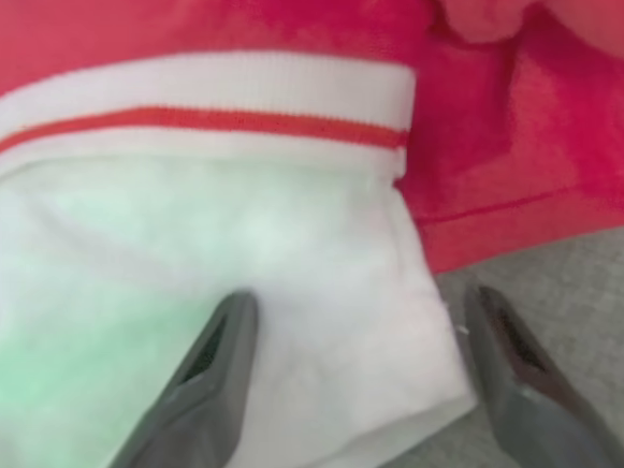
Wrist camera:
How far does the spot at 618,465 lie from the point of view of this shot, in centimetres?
6.2 centimetres
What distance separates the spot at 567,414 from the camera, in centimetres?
6.8 centimetres
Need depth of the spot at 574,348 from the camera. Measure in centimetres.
9.4 centimetres
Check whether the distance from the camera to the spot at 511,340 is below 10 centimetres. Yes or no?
yes
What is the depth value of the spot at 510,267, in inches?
4.0 inches
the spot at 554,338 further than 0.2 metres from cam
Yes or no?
no
